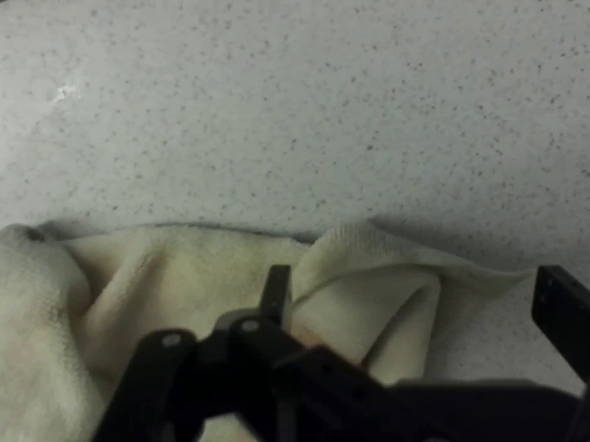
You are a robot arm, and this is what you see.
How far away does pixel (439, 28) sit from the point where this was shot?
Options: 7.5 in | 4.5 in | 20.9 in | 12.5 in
7.5 in
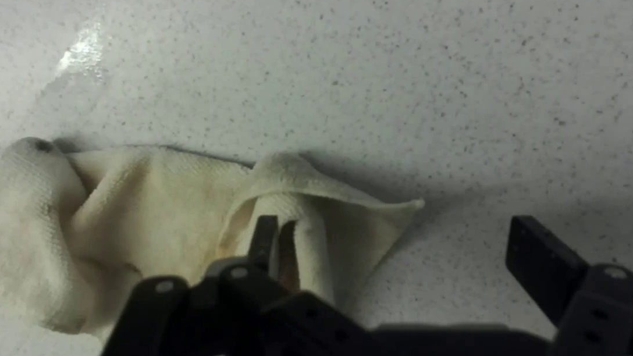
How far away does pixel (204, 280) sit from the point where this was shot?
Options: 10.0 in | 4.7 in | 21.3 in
4.7 in
